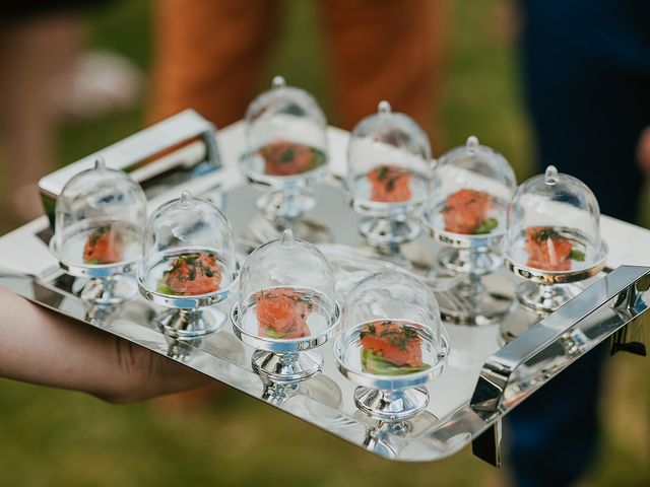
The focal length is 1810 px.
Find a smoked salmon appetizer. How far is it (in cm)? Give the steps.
Location: (391, 349)
Edge pixels: (361, 340), (429, 366)
Span in pixels = √((429 - 361)² + (366 - 340)²) = 73 px
True span ≈ 4.3 cm
Depth = focal length × true span / span in pixels = 1810 × 4.3 / 73 = 106.6 cm
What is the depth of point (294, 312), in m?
1.094
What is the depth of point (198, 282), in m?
1.133
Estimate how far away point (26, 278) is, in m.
1.194
